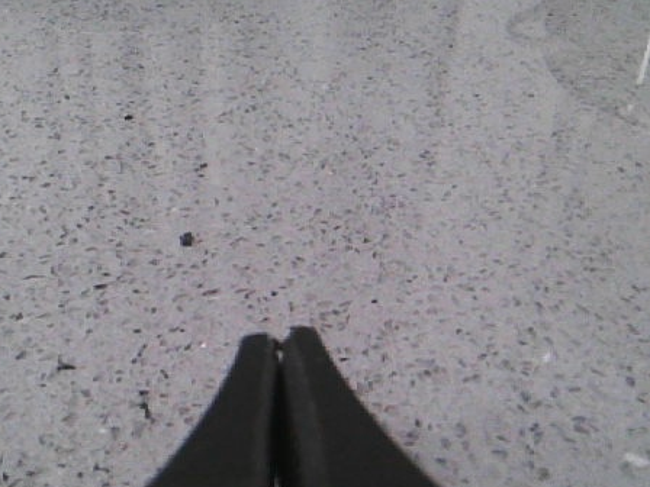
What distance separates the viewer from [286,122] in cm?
24.7

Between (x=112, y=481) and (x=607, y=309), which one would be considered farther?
(x=607, y=309)

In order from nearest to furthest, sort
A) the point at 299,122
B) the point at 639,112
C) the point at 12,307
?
the point at 12,307, the point at 299,122, the point at 639,112

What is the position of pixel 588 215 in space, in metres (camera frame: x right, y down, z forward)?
(0.079, -0.009, 0.221)

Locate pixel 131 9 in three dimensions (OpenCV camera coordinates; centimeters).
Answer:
(-8.7, -10.5, 30.8)

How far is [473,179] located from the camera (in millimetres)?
229

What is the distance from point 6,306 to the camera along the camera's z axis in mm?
175

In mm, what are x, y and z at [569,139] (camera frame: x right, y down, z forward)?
(85, -36, 251)

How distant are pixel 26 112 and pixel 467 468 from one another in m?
0.18

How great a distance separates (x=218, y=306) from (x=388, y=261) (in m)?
0.05

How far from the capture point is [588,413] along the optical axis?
0.17 metres

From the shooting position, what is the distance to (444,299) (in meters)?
0.19

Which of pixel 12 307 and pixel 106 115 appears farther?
pixel 106 115

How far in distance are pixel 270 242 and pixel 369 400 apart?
5.6 centimetres

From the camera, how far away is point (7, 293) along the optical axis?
0.18m

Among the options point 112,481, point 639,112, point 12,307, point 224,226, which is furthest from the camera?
point 639,112

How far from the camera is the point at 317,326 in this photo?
0.587 ft

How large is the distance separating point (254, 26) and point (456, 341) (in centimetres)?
18.2

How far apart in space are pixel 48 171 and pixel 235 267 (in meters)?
0.07

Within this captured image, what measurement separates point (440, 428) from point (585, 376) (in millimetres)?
40

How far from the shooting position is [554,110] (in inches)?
10.41

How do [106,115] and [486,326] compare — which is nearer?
[486,326]

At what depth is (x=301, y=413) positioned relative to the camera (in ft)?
0.29
